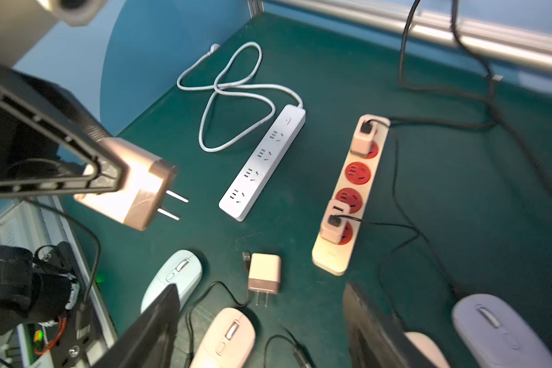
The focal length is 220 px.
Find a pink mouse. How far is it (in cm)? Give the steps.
Pixel: (226, 345)
Edges: (201, 341), (243, 363)
Span in pixels = sqrt((243 - 201)^2 + (363 - 341)^2) = 47 px
Actual span ≈ 5.8 cm
Distance = focal length * actual span / span in pixels = 220 * 5.8 / 47 = 27.1 cm
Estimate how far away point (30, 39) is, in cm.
11.3
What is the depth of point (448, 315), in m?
0.270
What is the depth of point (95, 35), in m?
0.479
